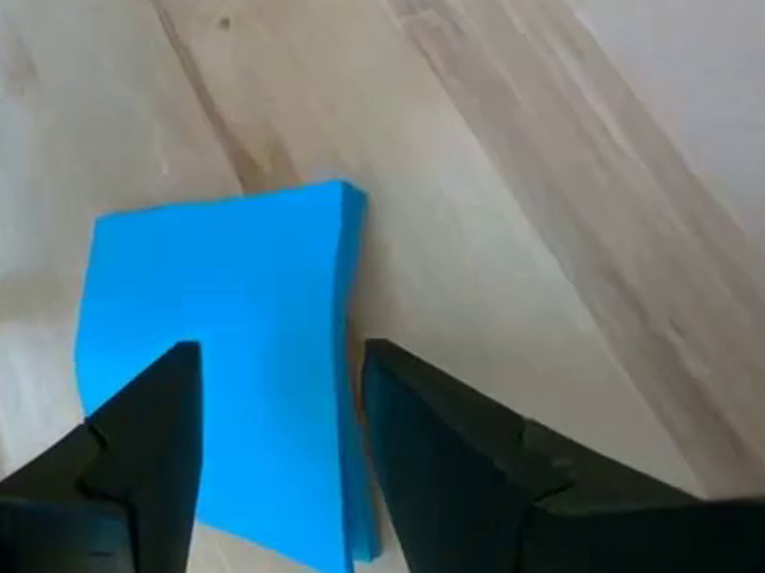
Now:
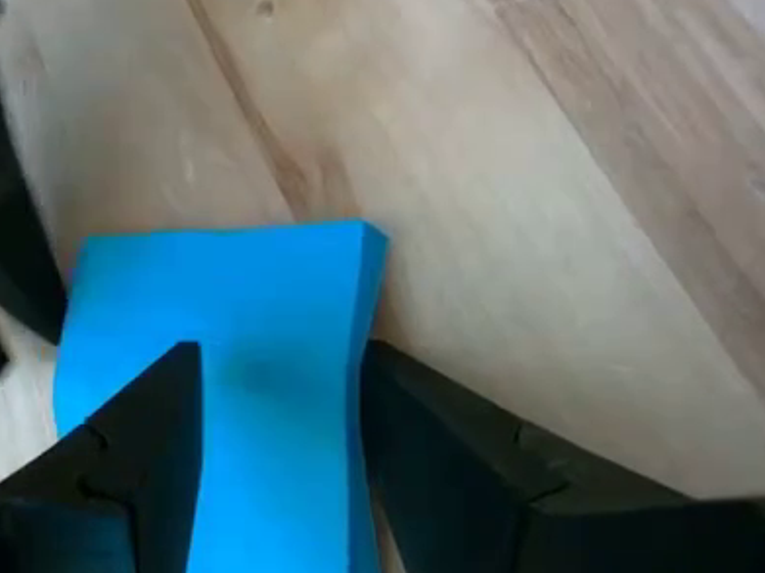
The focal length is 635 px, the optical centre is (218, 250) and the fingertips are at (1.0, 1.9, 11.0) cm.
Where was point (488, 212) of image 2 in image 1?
[403, 191]
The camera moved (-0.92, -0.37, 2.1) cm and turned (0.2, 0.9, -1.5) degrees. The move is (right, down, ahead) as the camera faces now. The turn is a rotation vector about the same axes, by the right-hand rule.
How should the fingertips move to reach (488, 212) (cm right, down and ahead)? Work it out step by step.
Match in image 1: (403, 191)
Lens distortion: small
Without the rotation = (403, 191) rotated by (-0.2, -0.9, 1.5) degrees = (394, 198)
Parallax in x = 394 − 488 = -94 px
Pixels from centre = 394 − 218 = 176 px
Depth = (focal length × move right − pixels from centre × move ahead) / parallax = (635 × (-0.92) − 176 × 2.1) / (-94) = (-584.2 − 369.6) / (-94) = -953.8 / (-94) = 10.1 cm
Right of the camera = (x − centre x) × depth / focal length = (488 − 218) × 10.1 / 635 = 4.3 cm
Down from the camera = (y − centre y) × depth / focal length = (212 − 250) × 10.1 / 635 = -0.6 cm
Offset = (right, down, depth) − fingertips = (4.3, -0.6, 10.1) − (1.0, 1.9, 11.0) = (3.3, -2.5, -0.9) cm
Is that point where the fingertips would close? no
